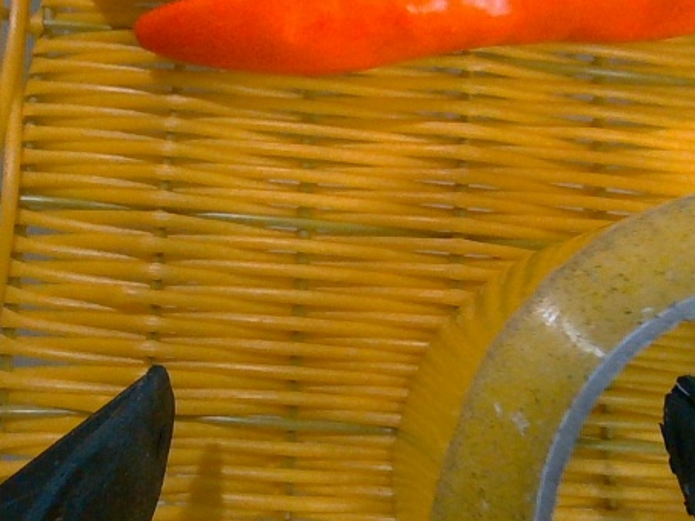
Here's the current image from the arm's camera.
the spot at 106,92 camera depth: 143 mm
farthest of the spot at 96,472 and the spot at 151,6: The spot at 151,6
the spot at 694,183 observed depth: 145 mm
